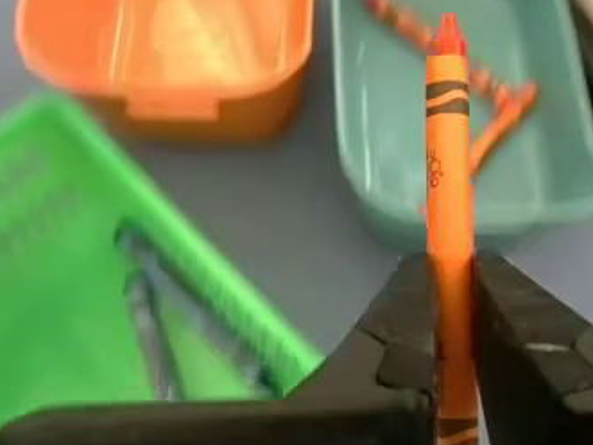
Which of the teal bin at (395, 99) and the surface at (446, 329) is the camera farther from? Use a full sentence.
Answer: For the teal bin at (395, 99) versus the surface at (446, 329), the deeper object is the teal bin at (395, 99).
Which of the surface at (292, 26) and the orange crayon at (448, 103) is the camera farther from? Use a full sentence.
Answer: For the surface at (292, 26) versus the orange crayon at (448, 103), the deeper object is the surface at (292, 26).
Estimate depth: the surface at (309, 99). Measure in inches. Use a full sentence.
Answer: Along the camera's viewing axis, the surface at (309, 99) is 10.6 in out.
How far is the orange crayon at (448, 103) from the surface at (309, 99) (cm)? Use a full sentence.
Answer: The vector from the orange crayon at (448, 103) to the surface at (309, 99) has a length of 17.0 cm.
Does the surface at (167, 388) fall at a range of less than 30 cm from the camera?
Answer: yes
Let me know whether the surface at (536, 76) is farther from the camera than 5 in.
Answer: yes
